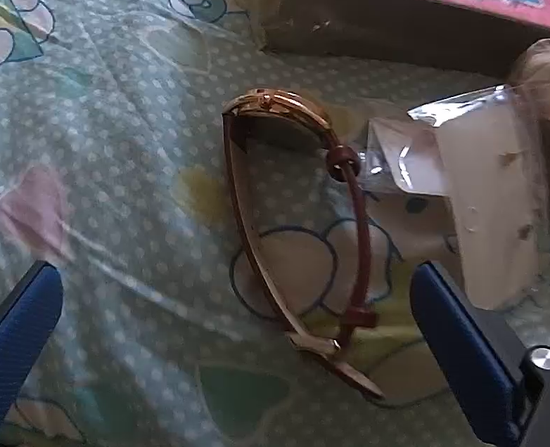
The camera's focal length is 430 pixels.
Query: Depth estimate for pixel (239, 223), please. Give it in m. Leave out the unit.
Result: 0.132
Query: Tell me the distance from the viewpoint to the pale green cartoon-cat printed bedsheet at (23, 95). Give it in m. Leave out the unit.
Result: 0.146
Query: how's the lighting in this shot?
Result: fairly dim
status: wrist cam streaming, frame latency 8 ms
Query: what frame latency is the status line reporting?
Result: 8 ms
Query: The pale green cartoon-cat printed bedsheet at (23, 95) from the brown leather strap at (362, 240), distance? Give it in m. Leave out the unit.
Result: 0.138
Query: the depth at the point at (480, 193)? Give it in m. Leave out the unit.
Result: 0.125
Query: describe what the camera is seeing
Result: A wristwatch with a thin brown strap lies on its side on a greenish polka-dot printed cloth, with clear plastic packaging next to it and dark blue gripper fingers at both sides.
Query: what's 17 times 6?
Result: 102
